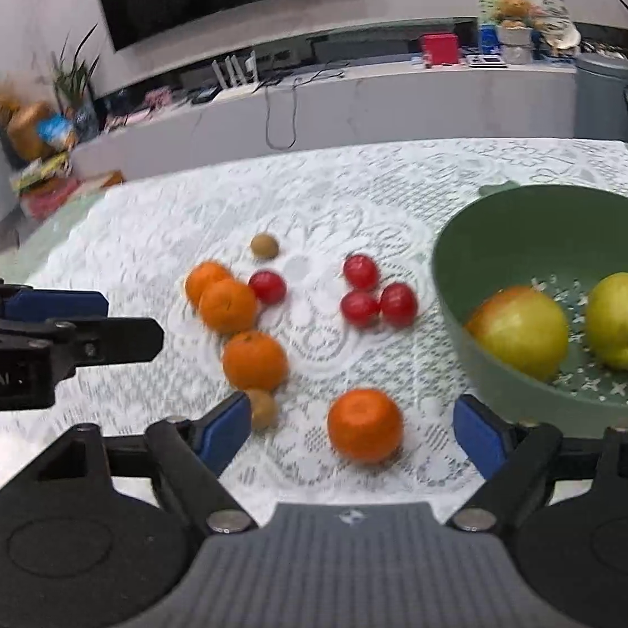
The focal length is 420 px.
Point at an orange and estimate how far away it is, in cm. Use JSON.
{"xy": [365, 424], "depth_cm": 21.8}
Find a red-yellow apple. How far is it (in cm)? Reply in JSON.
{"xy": [521, 329], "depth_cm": 22.1}
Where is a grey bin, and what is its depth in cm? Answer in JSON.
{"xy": [608, 93], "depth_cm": 109.9}
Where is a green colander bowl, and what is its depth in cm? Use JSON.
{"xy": [526, 215], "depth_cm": 28.8}
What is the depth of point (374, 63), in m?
1.58
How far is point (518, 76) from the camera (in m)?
1.33
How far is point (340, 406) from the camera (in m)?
0.23
